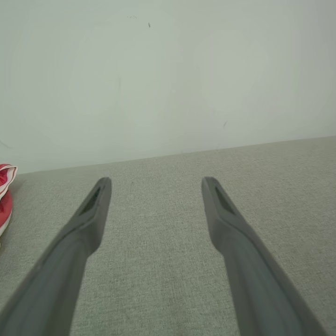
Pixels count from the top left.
| depth to pixel 230,78 | 0.56 m |
| sensor-to-pixel 8,264 distance | 0.23 m |
| pixel 312,208 vs pixel 273,86 nearer camera | pixel 312,208 |
| pixel 324,241 depth | 0.24 m |
| straight-line distance pixel 113,73 to pixel 230,78 | 0.28 m |
| closer to viewer pixel 279,206 vs pixel 113,73 | pixel 279,206 |
